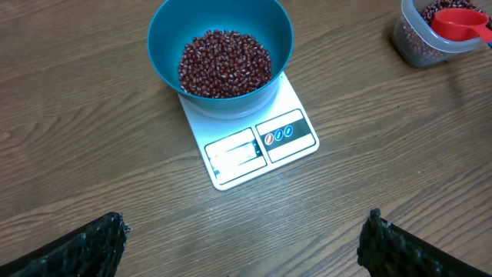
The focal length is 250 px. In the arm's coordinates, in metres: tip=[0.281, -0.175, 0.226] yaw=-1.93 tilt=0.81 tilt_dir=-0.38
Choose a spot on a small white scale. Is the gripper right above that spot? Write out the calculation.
Small white scale: at (261, 146)
Where the gripper would land: (239, 230)
Error right in the picture ≈ 0.027 m
Error up in the picture ≈ 0.104 m
Picture right, in the arm's axes = (cos(yaw), sin(yaw)) = (cos(-1.93), sin(-1.93)) = (-0.352, -0.936)
Picture up, in the arm's axes = (-sin(yaw), cos(yaw)) = (0.936, -0.352)
Move = error right × picture right + error up × picture up = 0.027 × (-0.352, -0.936) + 0.104 × (0.936, -0.352) = (0.088, -0.062) m
New position = tip + move = (0.281, -0.175) + (0.088, -0.062) = (0.369, -0.237) m
Distance to move = √(0.088² + (-0.062)²) = 0.108 m
Lined up (within 0.02 m)? 0.108 ≥ 0.02, so no
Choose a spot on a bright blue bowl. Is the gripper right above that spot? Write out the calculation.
Bright blue bowl: at (163, 35)
Where the gripper would land: (239, 230)
Error right in the picture ≈ -0.098 m
Error up in the picture ≈ 0.222 m
Picture right, in the arm's axes = (cos(yaw), sin(yaw)) = (cos(-1.93), sin(-1.93)) = (-0.352, -0.936)
Picture up, in the arm's axes = (-sin(yaw), cos(yaw)) = (0.936, -0.352)
Move = error right × picture right + error up × picture up = -0.098 × (-0.352, -0.936) + 0.222 × (0.936, -0.352) = (0.242, 0.014) m
New position = tip + move = (0.281, -0.175) + (0.242, 0.014) = (0.523, -0.161) m
Distance to move = √(0.242² + 0.014²) = 0.242 m
Lined up (within 0.02 m)? 0.242 ≥ 0.02, so no
